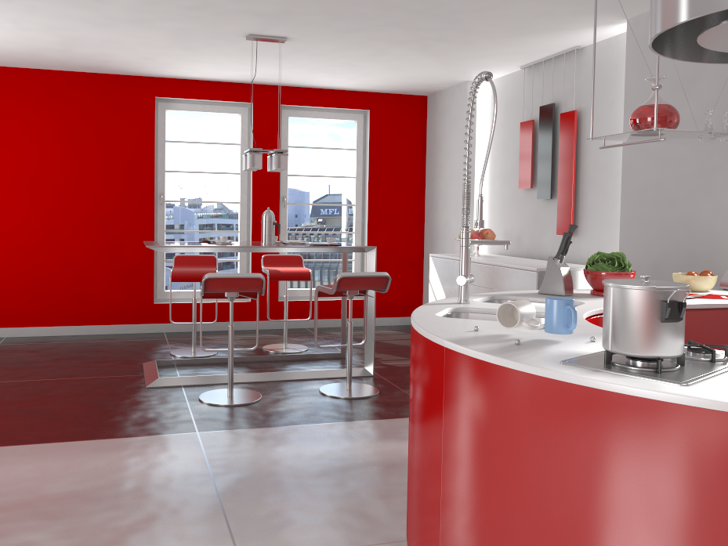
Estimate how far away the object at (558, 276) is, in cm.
323.7
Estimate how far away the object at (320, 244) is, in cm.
530.6
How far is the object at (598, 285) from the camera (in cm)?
324.4
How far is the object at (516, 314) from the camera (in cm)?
210.2
